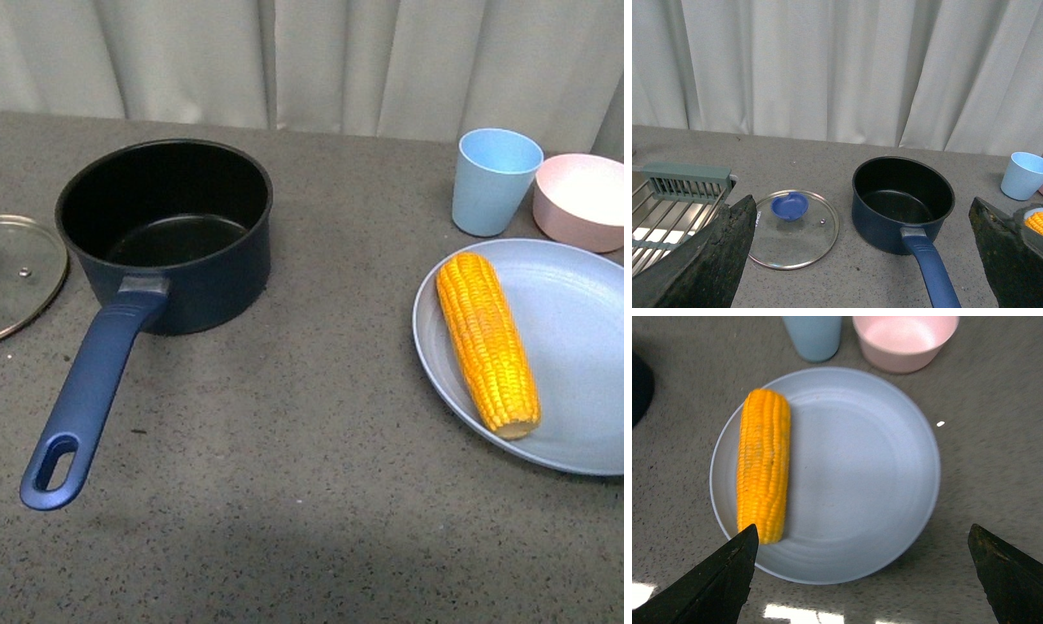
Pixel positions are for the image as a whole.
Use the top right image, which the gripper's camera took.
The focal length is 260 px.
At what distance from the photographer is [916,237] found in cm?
35.4

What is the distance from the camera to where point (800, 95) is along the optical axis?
25.15 inches

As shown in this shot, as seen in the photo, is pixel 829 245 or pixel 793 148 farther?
pixel 793 148

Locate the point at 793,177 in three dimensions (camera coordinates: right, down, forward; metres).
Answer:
(-0.097, 0.043, 0.574)

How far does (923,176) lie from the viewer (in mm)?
492

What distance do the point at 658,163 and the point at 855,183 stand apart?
0.463m

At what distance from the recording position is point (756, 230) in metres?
0.443

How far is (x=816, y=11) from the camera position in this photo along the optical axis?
530mm

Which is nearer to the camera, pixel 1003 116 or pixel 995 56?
pixel 995 56

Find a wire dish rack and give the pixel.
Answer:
(664, 214)

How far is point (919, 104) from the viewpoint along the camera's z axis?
0.617m

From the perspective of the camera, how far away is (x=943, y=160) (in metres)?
0.670

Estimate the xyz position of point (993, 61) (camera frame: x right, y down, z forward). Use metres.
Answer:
(0.338, -0.210, 0.550)

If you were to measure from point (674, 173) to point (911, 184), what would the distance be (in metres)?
0.511

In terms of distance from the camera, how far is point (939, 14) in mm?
513

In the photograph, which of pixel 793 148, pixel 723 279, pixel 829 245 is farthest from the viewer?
pixel 793 148

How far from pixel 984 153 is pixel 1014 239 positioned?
728 mm

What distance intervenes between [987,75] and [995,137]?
19.3 centimetres
